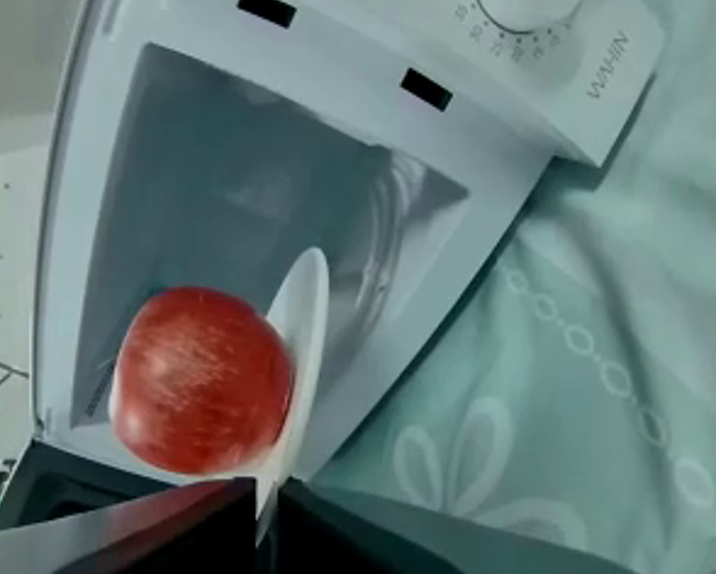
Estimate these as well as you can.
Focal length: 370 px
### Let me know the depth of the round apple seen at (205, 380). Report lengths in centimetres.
13.0 cm

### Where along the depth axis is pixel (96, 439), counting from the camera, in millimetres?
232 mm

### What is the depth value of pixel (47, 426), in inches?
8.4 in

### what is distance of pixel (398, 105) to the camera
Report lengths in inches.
6.5 in

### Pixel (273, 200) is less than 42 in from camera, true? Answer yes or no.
yes

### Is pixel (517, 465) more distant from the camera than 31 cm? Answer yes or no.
no

